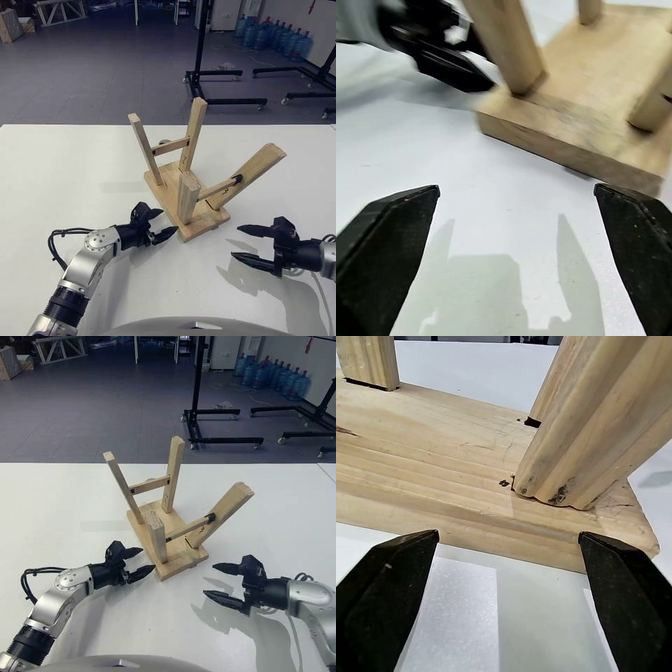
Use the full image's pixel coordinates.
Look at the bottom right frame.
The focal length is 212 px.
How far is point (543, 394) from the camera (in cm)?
19.0
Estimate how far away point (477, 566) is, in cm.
11.8
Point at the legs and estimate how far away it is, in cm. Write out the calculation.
Position in the image: (619, 420)
Opposite edges: (576, 358), (656, 450)
Size in the image = sqrt((656 - 576)^2 + (450 - 358)^2) = 122 px
True size: about 5.0 cm
Distance from the camera = focal length * true size / size in the image = 212 * 5.0 / 122 = 8.7 cm
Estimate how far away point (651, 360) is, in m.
0.07
